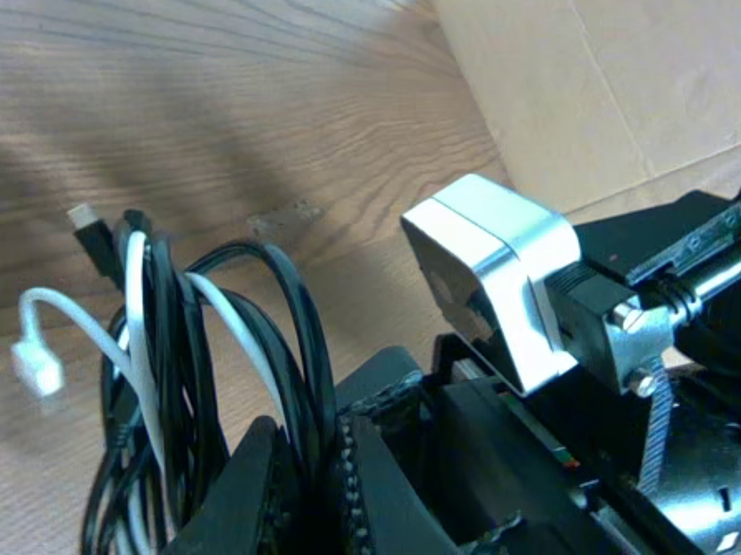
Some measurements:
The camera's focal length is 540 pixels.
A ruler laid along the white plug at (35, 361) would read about 3.1 cm.
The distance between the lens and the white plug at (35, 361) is 26.8 cm.
